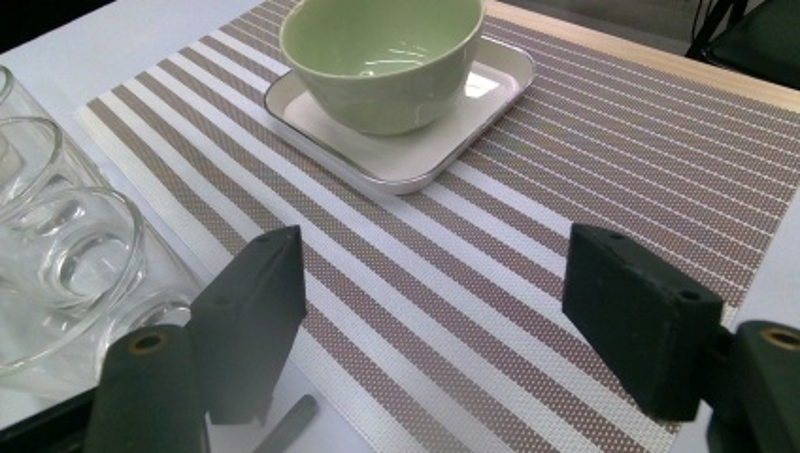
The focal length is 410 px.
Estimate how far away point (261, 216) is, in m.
0.250
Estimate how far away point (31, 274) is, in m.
0.220
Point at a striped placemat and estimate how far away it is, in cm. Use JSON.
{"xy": [442, 352], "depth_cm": 18.9}
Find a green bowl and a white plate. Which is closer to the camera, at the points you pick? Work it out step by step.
Green bowl: pixel (378, 53), depth ~ 29.5 cm
White plate: pixel (395, 163), depth ~ 25.8 cm
Depths: 25.8 < 29.5
Closer: white plate
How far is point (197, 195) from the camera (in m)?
0.267
